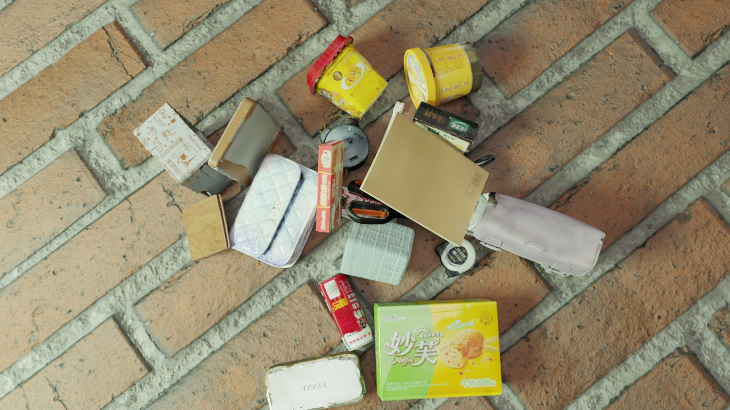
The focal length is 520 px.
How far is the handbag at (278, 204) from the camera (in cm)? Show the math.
Endpoints: (301, 164), (259, 260)
True size ~ 19.2 cm
Size in the image = sqrt((301 - 259)**2 + (260 - 164)**2) = 105 px
Depth = focal length * true size / size in the image = 520 * 19.2 / 105 = 95.1 cm
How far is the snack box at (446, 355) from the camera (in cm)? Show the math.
Endpoints: (374, 349), (499, 349)
True size ~ 21.5 cm
Size in the image = 499 - 374 = 125 px
Depth = focal length * true size / size in the image = 520 * 21.5 / 125 = 89.4 cm
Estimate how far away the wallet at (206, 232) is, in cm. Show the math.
Endpoints: (201, 200), (211, 255)
True size ~ 10.1 cm
Size in the image = sqrt((211 - 201)**2 + (255 - 200)**2) = 56 px
Depth = focal length * true size / size in the image = 520 * 10.1 / 56 = 93.8 cm
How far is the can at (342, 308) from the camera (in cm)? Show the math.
Endpoints: (331, 277), (363, 346)
True size ~ 13.6 cm
Size in the image = sqrt((363 - 331)**2 + (346 - 277)**2) = 76 px
Depth = focal length * true size / size in the image = 520 * 13.6 / 76 = 93.1 cm
